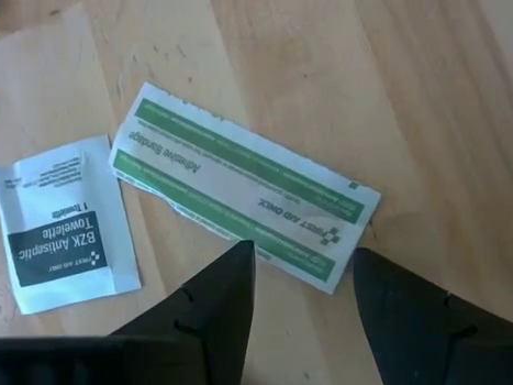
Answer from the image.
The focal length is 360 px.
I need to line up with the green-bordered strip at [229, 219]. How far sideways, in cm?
left by 2.2 cm
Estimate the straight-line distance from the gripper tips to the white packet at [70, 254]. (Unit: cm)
7.5 cm
